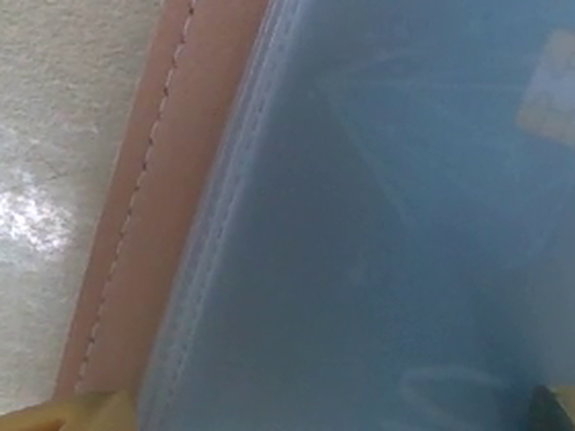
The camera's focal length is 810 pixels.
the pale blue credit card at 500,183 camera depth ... 0.088 meters
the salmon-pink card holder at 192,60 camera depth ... 0.091 meters
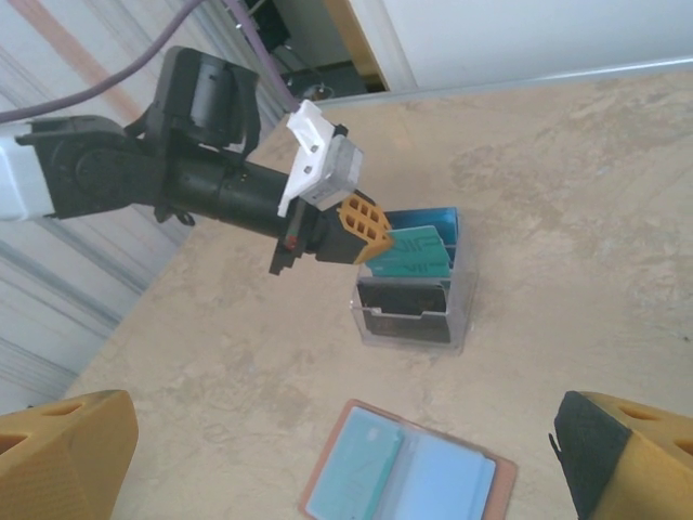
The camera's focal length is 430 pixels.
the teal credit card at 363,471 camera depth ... 0.358 meters
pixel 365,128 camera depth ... 0.715 meters
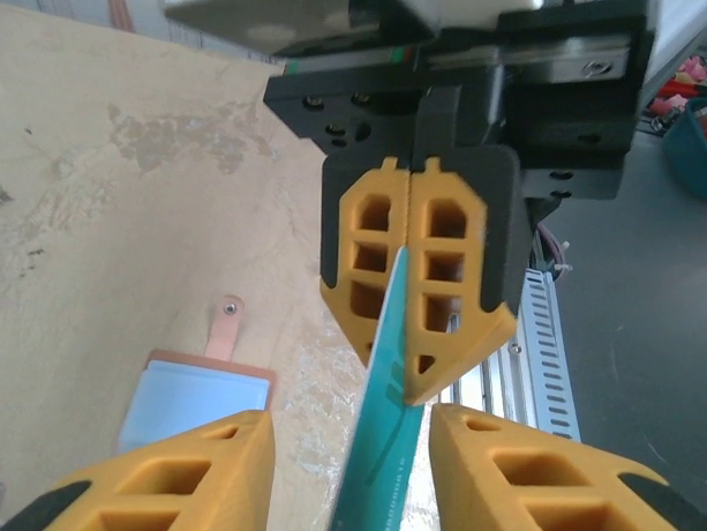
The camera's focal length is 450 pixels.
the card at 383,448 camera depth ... 0.112 meters
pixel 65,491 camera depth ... 0.062 meters
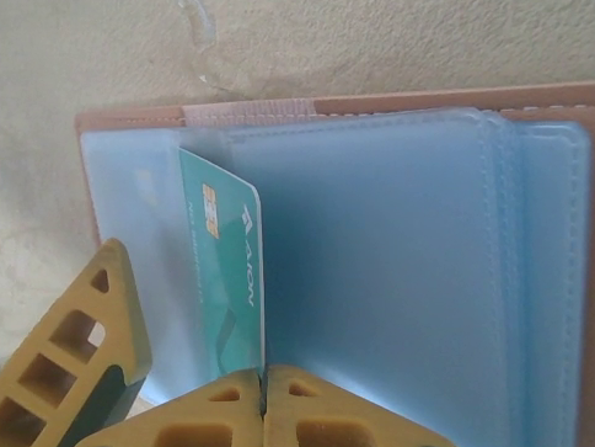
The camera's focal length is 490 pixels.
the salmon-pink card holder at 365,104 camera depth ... 0.092 meters
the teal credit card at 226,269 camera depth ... 0.103 meters
